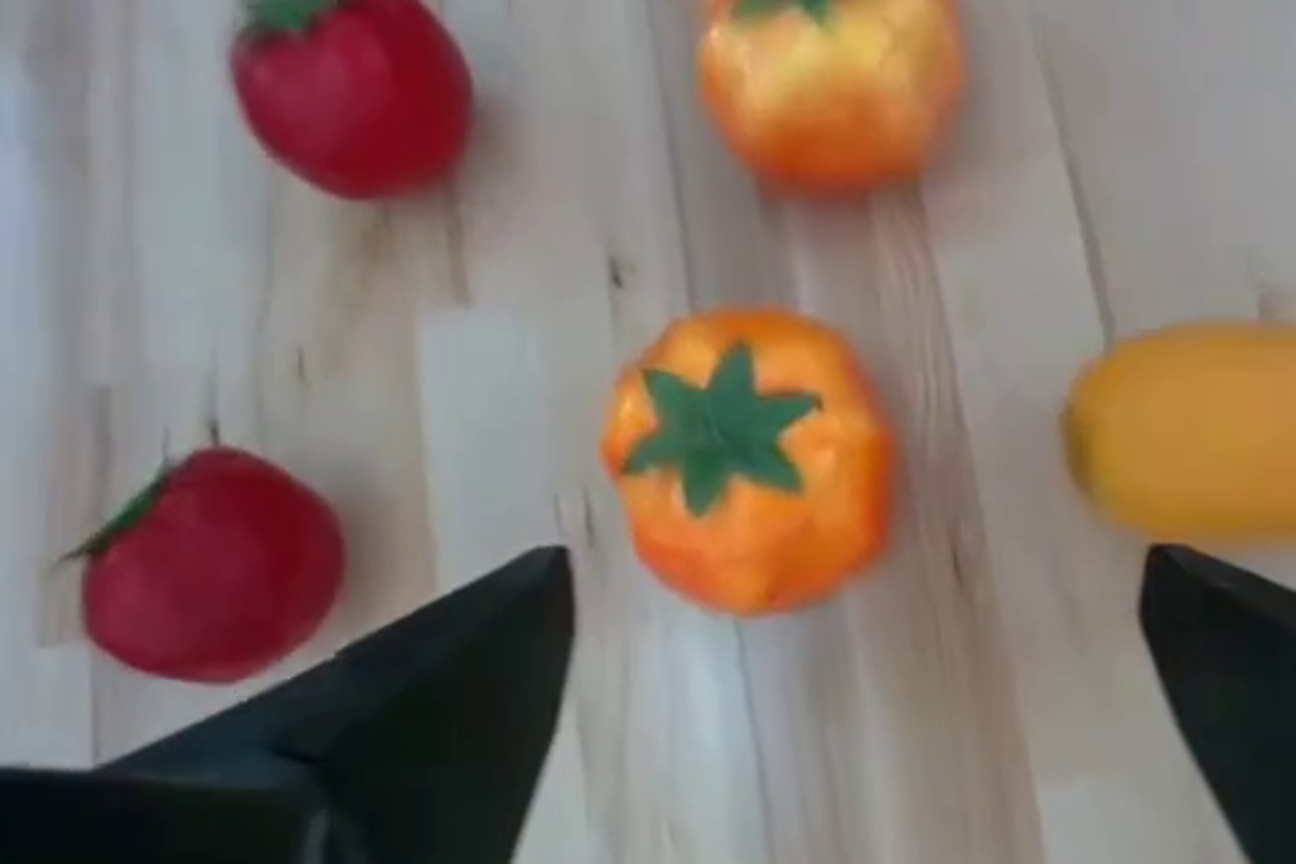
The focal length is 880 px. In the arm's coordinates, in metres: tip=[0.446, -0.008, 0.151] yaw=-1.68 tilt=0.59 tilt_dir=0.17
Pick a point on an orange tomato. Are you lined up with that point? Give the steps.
Orange tomato: pixel (748, 444)
Going straight down, the gripper lands at: (912, 615)
Error right in the image: about -0.035 m
Error up in the image: about 0.039 m
Image right, in the arm's axes = (cos(yaw), sin(yaw)) = (cos(-1.68), sin(-1.68)) = (-0.109, -0.994)
Image up, in the arm's axes = (-sin(yaw), cos(yaw)) = (0.994, -0.109)
Move = error right * image right + error up * image up = -0.035 * (-0.109, -0.994) + 0.039 * (0.994, -0.109) = (0.043, 0.031) m
Goal = tip + move = (0.446, -0.008) + (0.043, 0.031) = (0.489, 0.023) m
Distance to move = sqrt(0.043^2 + 0.031^2) = 0.053 m
Lined up (within 0.02 m)? 0.053 >= 0.02, so no
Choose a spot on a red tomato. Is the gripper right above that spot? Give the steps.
Red tomato: pixel (349, 66)
Going straight down, the gripper lands at: (912, 615)
Error right in the image: about -0.154 m
Error up in the image: about 0.156 m
Image right, in the arm's axes = (cos(yaw), sin(yaw)) = (cos(-1.68), sin(-1.68)) = (-0.109, -0.994)
Image up, in the arm's axes = (-sin(yaw), cos(yaw)) = (0.994, -0.109)
Move = error right * image right + error up * image up = -0.154 * (-0.109, -0.994) + 0.156 * (0.994, -0.109) = (0.172, 0.136) m
Goal = tip + move = (0.446, -0.008) + (0.172, 0.136) = (0.618, 0.128) m
Distance to move = sqrt(0.172^2 + 0.136^2) = 0.219 m
Lined up (within 0.02 m)? 0.219 >= 0.02, so no
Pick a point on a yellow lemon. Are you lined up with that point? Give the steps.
Yellow lemon: pixel (1237, 417)
Going straight down, the gripper lands at: (912, 615)
Error right in the image: about 0.078 m
Error up in the image: about 0.043 m
Image right, in the arm's axes = (cos(yaw), sin(yaw)) = (cos(-1.68), sin(-1.68)) = (-0.109, -0.994)
Image up, in the arm's axes = (-sin(yaw), cos(yaw)) = (0.994, -0.109)
Move = error right * image right + error up * image up = 0.078 * (-0.109, -0.994) + 0.043 * (0.994, -0.109) = (0.034, -0.082) m
Goal = tip + move = (0.446, -0.008) + (0.034, -0.082) = (0.480, -0.090) m
Distance to move = sqrt(0.034^2 + (-0.082)^2) = 0.089 m
Lined up (within 0.02 m)? 0.089 >= 0.02, so no
